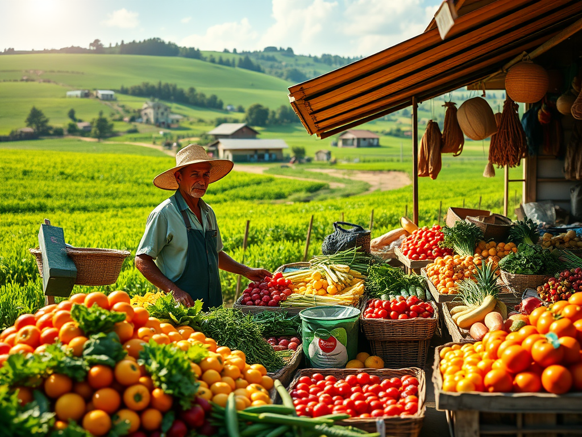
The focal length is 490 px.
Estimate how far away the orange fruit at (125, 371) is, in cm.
206.4
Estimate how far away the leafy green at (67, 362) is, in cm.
203.1
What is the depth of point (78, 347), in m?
2.115
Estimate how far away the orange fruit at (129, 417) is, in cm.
198.9
